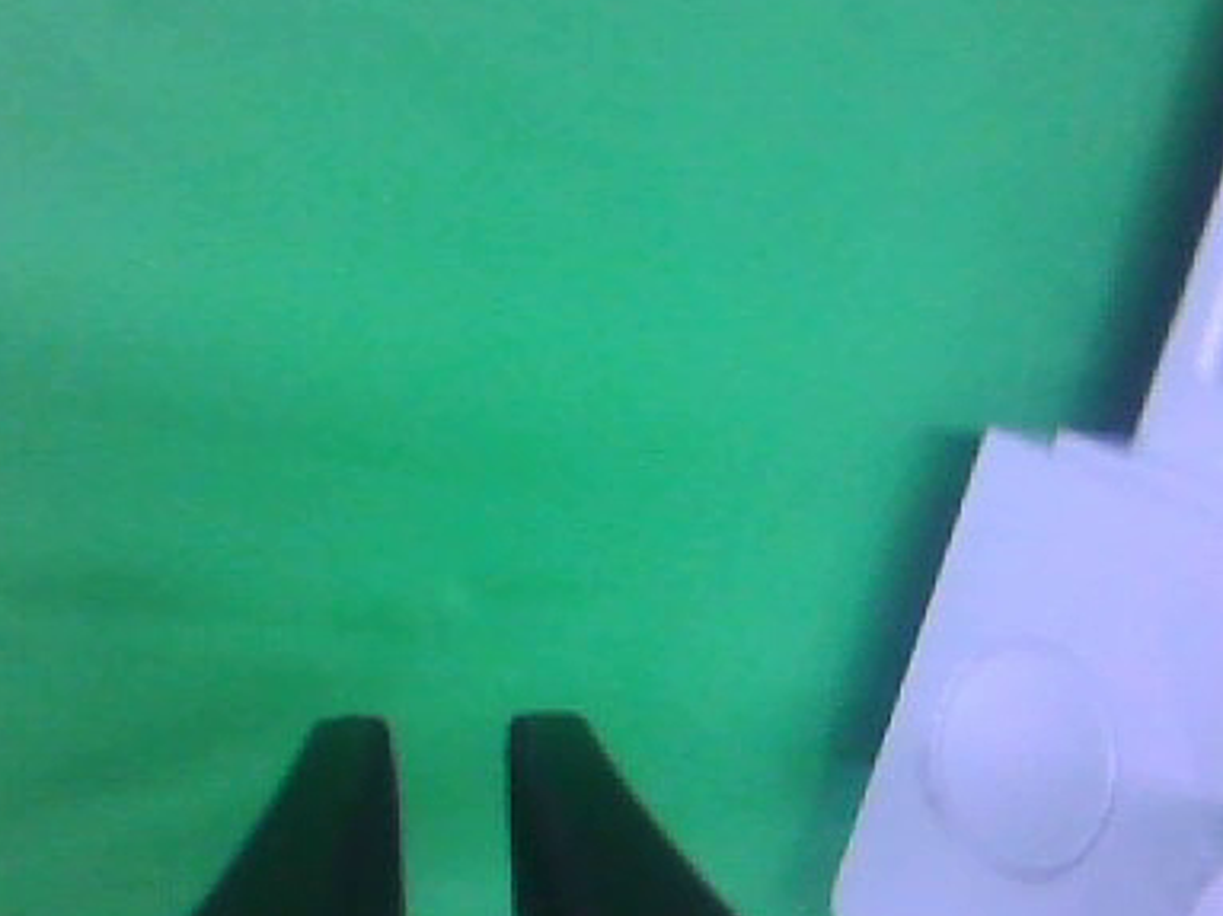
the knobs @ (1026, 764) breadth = 3.1 centimetres
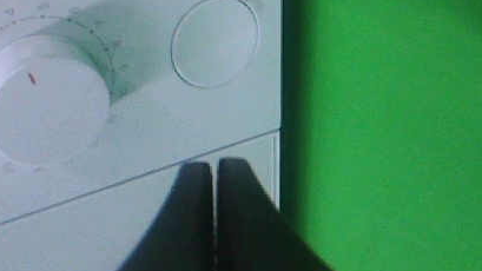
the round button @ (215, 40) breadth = 3.6 centimetres
